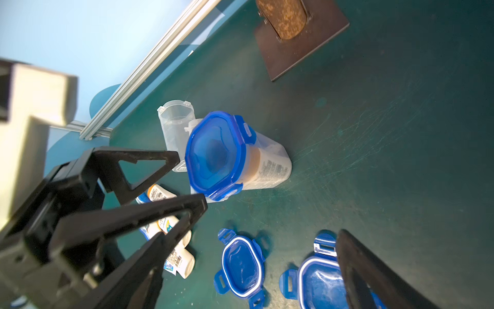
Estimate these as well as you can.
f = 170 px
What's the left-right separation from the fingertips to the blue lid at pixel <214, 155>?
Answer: Left by 3.8cm.
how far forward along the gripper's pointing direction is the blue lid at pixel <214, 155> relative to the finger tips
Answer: Approx. 10.1cm.
